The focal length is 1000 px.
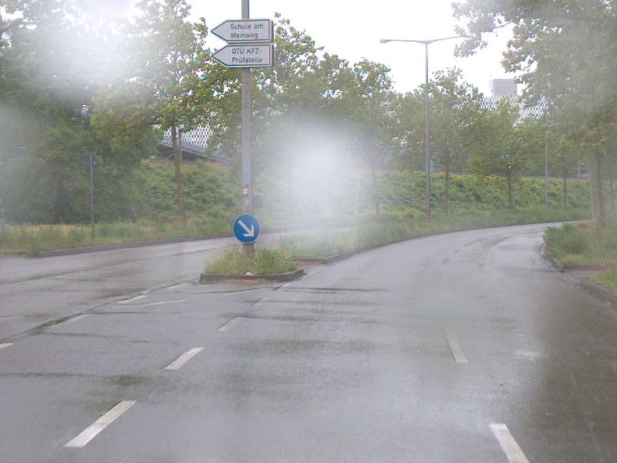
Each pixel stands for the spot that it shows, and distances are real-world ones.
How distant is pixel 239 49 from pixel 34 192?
52.8m

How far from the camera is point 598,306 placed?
16.1 m

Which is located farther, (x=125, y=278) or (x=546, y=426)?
(x=125, y=278)

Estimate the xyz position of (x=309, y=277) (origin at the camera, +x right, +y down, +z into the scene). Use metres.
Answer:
(0.03, 0.90, 20.74)

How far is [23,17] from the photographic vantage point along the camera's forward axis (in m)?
28.5

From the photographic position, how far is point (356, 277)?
21.1 meters

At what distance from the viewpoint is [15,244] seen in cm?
2881

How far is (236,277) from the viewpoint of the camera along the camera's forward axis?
19990 mm

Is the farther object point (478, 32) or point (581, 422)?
point (478, 32)

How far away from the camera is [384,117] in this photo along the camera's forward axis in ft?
240

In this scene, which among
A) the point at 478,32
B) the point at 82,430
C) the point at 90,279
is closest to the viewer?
the point at 82,430

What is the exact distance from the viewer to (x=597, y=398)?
26.3 ft

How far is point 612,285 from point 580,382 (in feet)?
31.7

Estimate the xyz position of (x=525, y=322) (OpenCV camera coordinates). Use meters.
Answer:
(2.90, 1.15, 13.25)

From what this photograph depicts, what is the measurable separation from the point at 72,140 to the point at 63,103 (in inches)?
148

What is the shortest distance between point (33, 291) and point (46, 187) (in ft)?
175

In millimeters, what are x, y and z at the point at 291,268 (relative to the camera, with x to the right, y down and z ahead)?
(-349, 755, 21240)

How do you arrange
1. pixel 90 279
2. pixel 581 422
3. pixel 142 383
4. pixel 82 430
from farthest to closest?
pixel 90 279 > pixel 142 383 > pixel 581 422 > pixel 82 430

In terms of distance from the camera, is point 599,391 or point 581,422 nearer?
point 581,422

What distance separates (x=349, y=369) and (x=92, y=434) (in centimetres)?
325

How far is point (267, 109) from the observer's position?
60.8 metres

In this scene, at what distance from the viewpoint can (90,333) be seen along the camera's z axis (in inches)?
445

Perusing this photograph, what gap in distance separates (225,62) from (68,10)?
8721 mm
